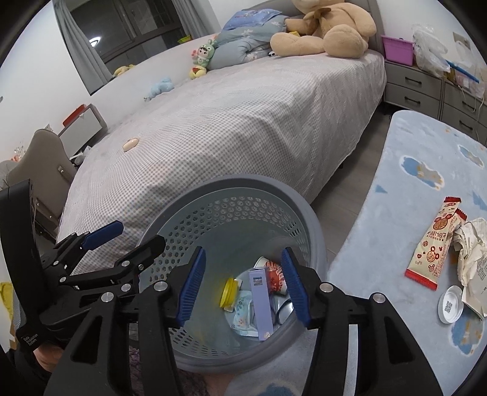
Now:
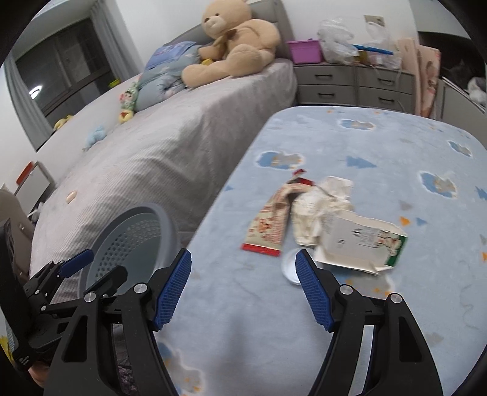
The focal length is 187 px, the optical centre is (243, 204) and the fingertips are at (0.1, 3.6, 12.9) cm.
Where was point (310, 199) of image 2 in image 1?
[469, 237]
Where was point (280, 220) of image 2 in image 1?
[445, 251]
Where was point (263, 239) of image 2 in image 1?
[429, 269]
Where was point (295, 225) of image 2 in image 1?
[461, 262]
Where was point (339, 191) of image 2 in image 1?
[484, 236]
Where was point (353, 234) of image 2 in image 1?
out of view
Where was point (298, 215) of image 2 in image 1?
[463, 252]
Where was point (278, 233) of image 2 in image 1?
[440, 265]
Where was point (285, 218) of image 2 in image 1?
[447, 250]
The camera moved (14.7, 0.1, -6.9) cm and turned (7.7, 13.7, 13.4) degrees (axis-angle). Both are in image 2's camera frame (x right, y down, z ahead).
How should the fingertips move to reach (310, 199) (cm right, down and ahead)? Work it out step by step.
Same point in image 1: (469, 237)
Lens distortion: too large to triangulate
Estimated depth ≈ 20.0 cm
Right of the camera ≈ 7.5 cm
Down from the camera ≈ -0.5 cm
Offset = (right, down, depth) - fingertips = (7.5, -0.5, 20.0) - (0.1, 3.6, 12.9) = (7.4, -4.1, 7.1) cm
Is that point where the fingertips would close? no
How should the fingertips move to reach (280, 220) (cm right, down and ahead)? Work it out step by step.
Same point in image 1: (445, 251)
Lens distortion: too large to triangulate
Estimated depth ≈ 21.3 cm
Right of the camera = (x - centre x) · depth / focal length = (280 - 243) · 21.3 / 187 = 4.2 cm
Down from the camera = (y - centre y) · depth / focal length = (220 - 204) · 21.3 / 187 = 1.8 cm
Offset = (right, down, depth) - fingertips = (4.2, 1.8, 21.3) - (0.1, 3.6, 12.9) = (4.1, -1.8, 8.4) cm
Is that point where the fingertips would close? no
